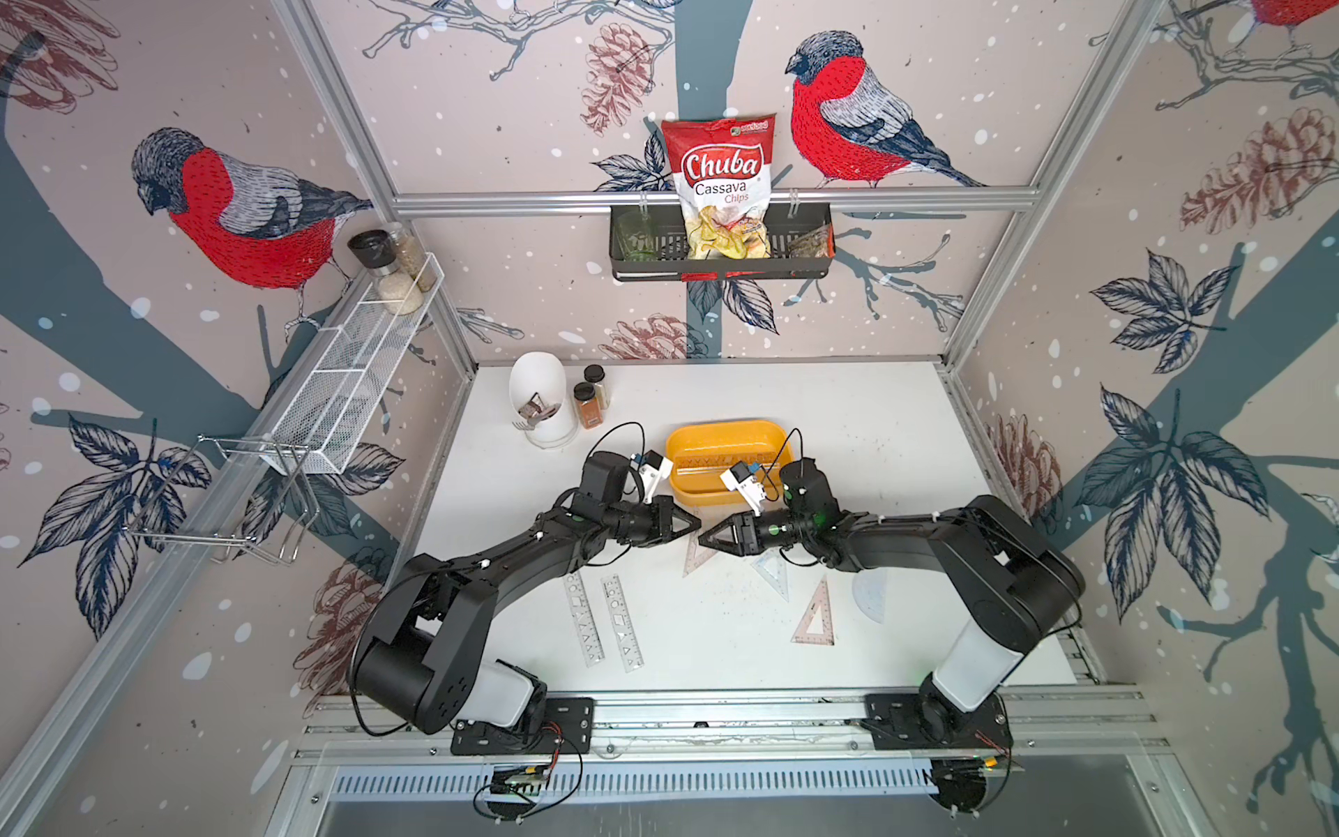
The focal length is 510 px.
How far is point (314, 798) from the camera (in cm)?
69.7
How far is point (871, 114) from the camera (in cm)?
86.6
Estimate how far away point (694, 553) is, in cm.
81.9
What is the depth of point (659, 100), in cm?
84.8
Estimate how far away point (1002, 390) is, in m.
1.100
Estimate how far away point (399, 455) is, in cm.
100.6
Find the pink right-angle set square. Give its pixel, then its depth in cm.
(819, 602), 86.2 cm
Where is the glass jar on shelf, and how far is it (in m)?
(411, 257), 0.864 m
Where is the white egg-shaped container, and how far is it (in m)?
(540, 397), 1.082 m
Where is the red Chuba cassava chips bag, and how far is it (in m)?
(721, 167), 0.819 m
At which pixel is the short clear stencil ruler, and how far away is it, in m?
(627, 642), 0.824 m
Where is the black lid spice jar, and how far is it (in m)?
(376, 248), 0.785 m
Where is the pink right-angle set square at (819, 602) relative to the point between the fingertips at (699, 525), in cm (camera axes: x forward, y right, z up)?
2.4, 20.5, -13.7
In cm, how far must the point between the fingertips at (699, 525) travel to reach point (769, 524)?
11.9
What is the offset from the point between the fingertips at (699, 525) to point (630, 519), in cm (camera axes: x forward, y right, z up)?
-8.6, -10.5, 3.0
